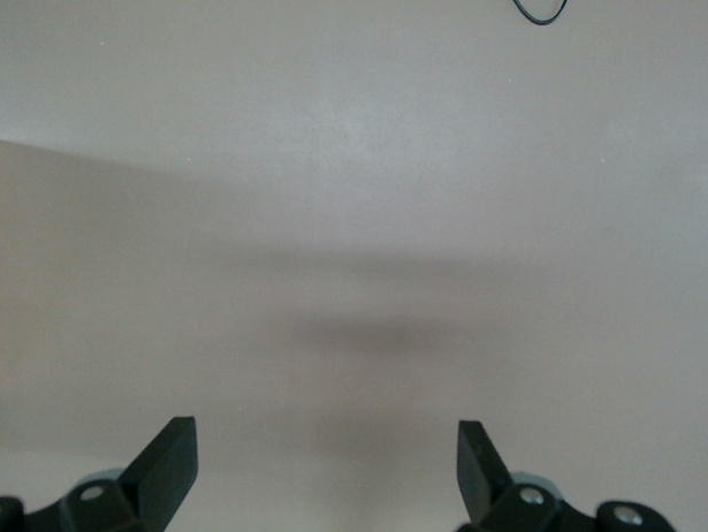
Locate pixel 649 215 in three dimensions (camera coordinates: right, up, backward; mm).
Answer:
(360, 61, -551)

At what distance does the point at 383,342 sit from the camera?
0.59m

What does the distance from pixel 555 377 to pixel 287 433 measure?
0.36 m

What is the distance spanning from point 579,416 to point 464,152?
37.9 cm

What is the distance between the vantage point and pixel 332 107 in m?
0.53

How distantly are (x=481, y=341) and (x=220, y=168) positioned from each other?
15.34 inches

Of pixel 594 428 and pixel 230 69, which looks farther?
pixel 594 428

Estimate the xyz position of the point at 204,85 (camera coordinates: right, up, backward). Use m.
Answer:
(-0.172, 0.208, -0.532)

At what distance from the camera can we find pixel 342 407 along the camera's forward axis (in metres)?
0.60

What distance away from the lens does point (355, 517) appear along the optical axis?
0.63 meters

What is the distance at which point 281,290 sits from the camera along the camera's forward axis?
22.74 inches

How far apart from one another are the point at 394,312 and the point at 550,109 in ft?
1.00

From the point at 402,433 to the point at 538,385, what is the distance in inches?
7.47

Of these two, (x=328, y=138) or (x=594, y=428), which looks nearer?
(x=328, y=138)

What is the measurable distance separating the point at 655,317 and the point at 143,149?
2.174 feet

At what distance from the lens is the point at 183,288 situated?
0.58 meters

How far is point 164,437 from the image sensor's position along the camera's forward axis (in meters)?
0.12

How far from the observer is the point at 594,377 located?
0.59 metres

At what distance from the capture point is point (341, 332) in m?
0.59

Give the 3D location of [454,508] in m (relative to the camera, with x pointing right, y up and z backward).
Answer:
(0.154, -0.372, -0.703)
